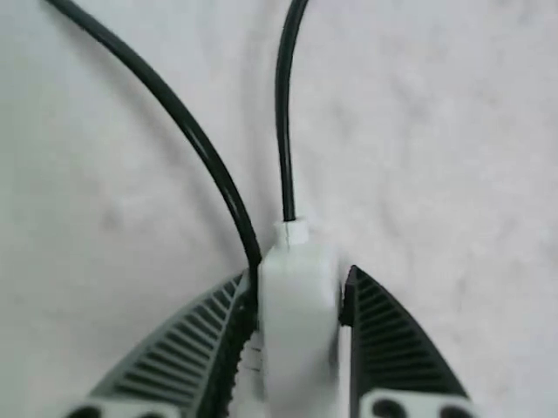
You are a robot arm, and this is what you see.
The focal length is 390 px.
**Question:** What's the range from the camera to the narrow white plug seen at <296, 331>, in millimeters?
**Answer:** ~109 millimeters.

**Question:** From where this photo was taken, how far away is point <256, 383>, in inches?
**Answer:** ~5.5 inches.

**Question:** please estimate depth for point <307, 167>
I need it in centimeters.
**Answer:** ~12.5 centimeters.

